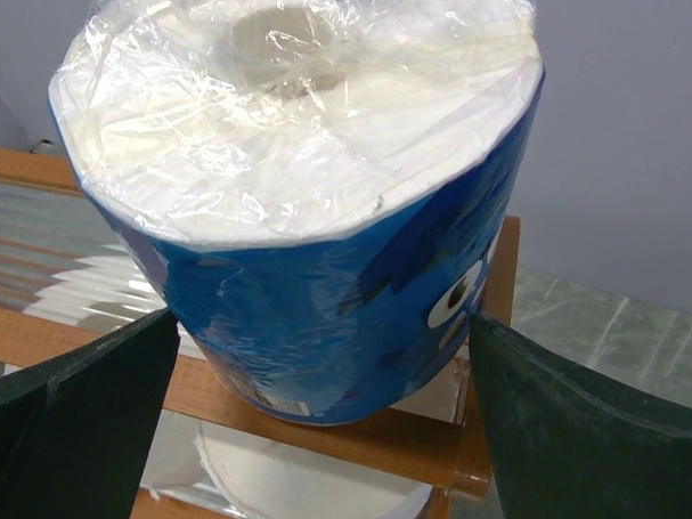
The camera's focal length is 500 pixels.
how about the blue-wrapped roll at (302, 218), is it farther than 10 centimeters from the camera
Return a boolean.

False

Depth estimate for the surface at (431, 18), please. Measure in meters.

0.103 meters.

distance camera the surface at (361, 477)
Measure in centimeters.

18.6 centimeters.

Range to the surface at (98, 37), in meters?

0.113 meters.

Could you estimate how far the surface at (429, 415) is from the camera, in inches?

6.4 inches.

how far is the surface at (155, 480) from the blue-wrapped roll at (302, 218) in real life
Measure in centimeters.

24.0 centimeters.

